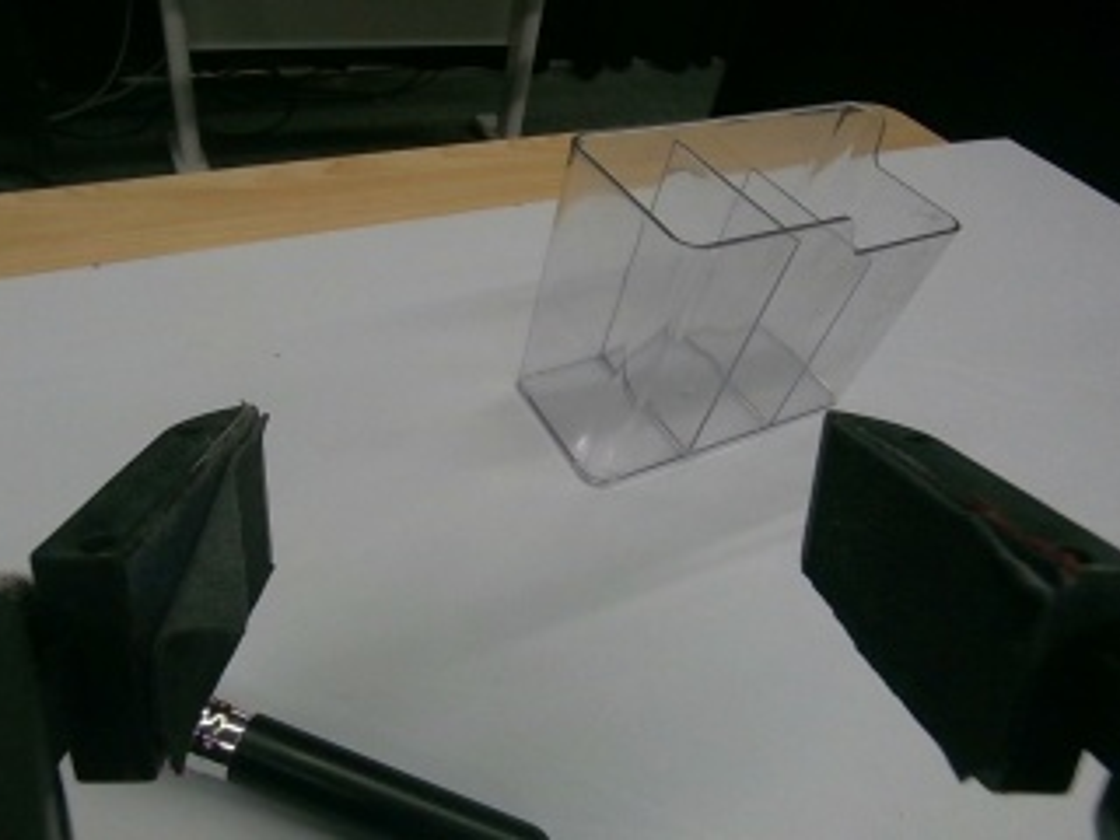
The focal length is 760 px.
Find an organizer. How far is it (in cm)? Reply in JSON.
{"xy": [736, 278], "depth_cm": 21.1}
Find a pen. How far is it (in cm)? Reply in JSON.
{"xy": [369, 796], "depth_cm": 17.6}
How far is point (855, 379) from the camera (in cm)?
32.7
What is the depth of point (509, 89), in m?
1.642
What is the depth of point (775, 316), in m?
0.235
